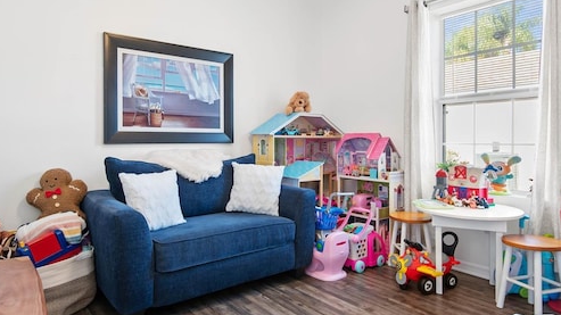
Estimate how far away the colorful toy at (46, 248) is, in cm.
214.6
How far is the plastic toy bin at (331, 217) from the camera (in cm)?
294.7
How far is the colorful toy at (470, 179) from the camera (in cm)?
285.9
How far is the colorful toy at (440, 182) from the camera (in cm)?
284.4
